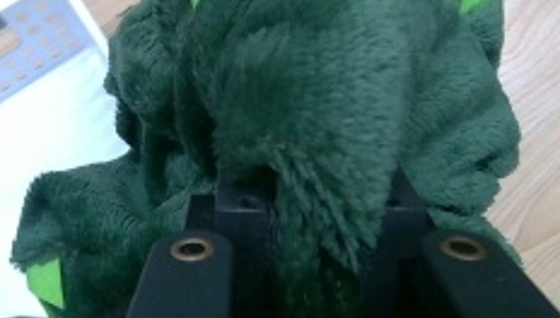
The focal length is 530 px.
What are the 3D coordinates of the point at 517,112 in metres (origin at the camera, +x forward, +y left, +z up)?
(0.356, -0.156, 0.031)

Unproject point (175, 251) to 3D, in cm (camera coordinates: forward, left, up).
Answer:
(7.2, 1.5, -1.3)

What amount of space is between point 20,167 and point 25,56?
0.251 ft

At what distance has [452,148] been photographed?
0.357 ft

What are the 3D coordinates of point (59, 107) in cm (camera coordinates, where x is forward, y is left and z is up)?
(36.1, 15.7, 3.7)

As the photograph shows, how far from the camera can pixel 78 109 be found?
0.361 meters

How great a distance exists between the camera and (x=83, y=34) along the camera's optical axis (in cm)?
35.7

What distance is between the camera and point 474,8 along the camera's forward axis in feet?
0.421

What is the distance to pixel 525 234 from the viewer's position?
333 mm

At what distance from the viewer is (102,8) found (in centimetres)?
38.6

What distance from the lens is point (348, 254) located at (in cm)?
7.4

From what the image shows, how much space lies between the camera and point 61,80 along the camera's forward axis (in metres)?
0.366

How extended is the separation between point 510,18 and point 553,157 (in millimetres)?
103

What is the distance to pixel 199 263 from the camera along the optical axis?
2.74 inches
